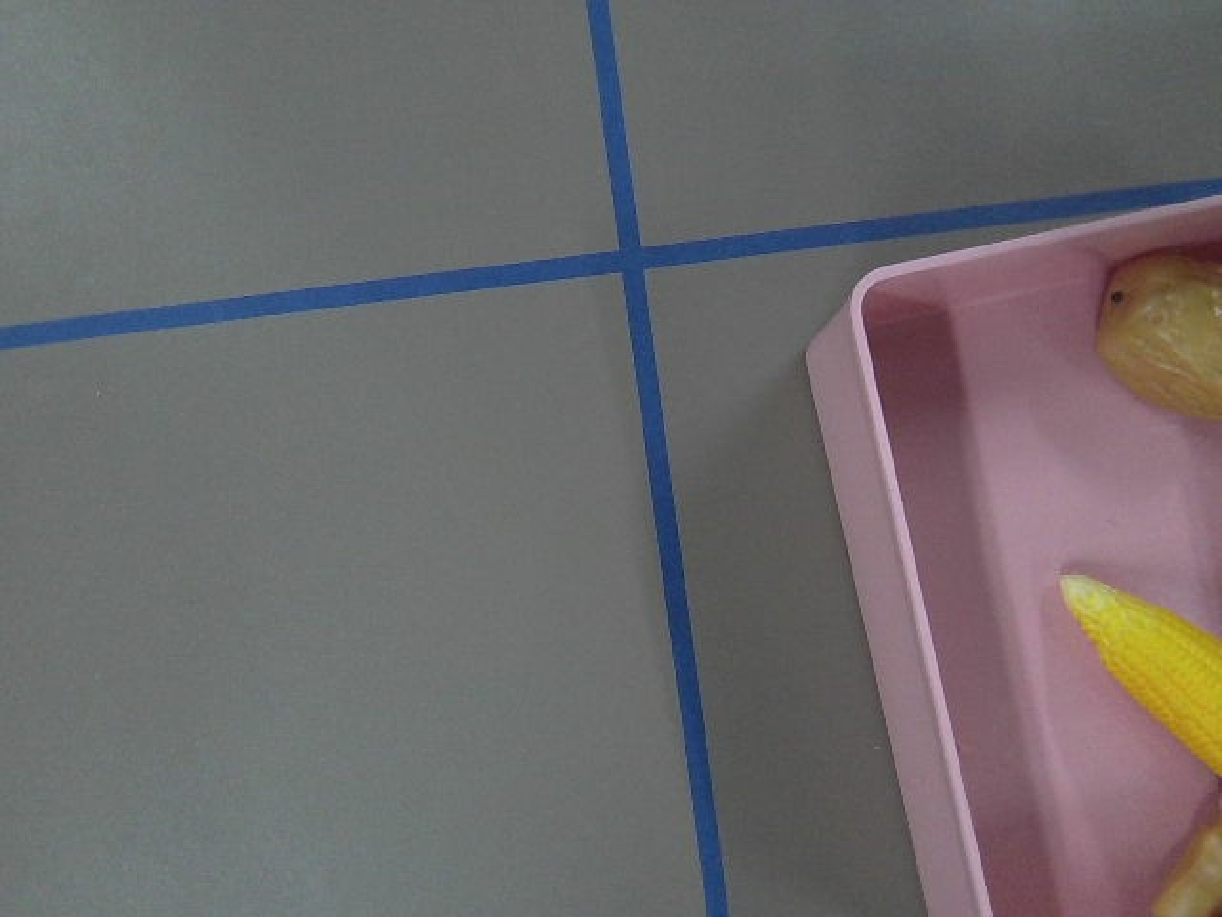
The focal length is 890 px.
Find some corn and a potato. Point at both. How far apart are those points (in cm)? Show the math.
Corn: pixel (1169, 663), depth ≈ 37.8 cm
Potato: pixel (1159, 316), depth ≈ 37.2 cm
Gap in the image plane ≈ 14.8 cm
Depth gap = 37.8 − 37.2 = 0.6 cm
Distance = √(gap in the image plane² + depth gap²) = √(14.8² + 0.6²) = 14.8 cm
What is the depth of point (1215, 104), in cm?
42.2
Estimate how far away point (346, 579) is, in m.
0.406
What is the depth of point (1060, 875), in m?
0.416
